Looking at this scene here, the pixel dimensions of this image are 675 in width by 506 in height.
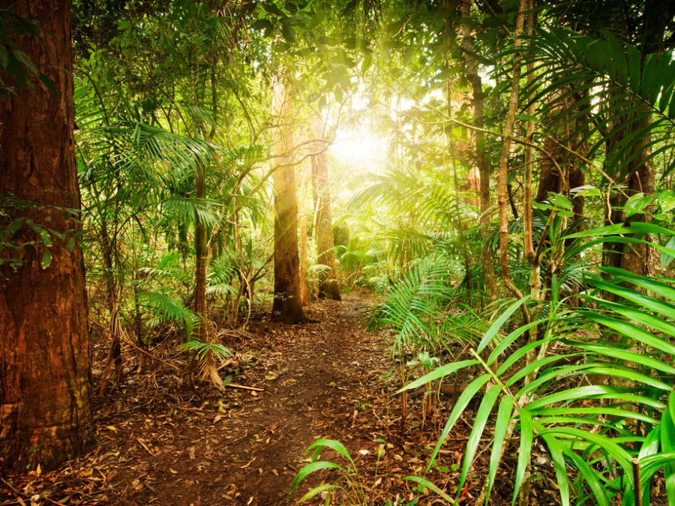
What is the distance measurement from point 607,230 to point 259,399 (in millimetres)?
2989

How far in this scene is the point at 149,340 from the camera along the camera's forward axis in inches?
144

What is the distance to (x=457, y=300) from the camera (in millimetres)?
2369

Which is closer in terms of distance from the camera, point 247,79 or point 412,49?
point 412,49

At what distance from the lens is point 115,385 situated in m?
2.98

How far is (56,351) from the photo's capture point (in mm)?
2079

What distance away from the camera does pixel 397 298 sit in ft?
7.67

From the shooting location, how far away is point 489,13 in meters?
1.99

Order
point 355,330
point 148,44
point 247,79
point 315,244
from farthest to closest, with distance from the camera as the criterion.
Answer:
point 315,244 → point 355,330 → point 247,79 → point 148,44

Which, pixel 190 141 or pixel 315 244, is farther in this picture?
pixel 315 244

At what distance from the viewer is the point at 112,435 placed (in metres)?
2.39

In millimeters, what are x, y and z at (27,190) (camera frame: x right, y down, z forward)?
(-1727, -353, 1991)

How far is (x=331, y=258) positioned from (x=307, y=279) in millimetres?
1773

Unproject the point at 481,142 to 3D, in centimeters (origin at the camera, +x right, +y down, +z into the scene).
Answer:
(111, -84, 239)

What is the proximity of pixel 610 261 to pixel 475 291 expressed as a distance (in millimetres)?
851

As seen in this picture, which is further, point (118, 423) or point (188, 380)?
point (188, 380)

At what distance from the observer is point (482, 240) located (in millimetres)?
2244

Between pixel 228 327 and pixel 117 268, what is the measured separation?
2.11 meters

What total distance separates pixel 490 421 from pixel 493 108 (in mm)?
2965

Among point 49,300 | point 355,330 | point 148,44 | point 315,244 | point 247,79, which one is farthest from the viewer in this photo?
point 315,244

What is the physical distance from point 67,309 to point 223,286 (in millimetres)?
2169

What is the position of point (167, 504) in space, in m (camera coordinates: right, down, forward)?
(-0.92, 1.38, 1.88)

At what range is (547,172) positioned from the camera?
2941 mm
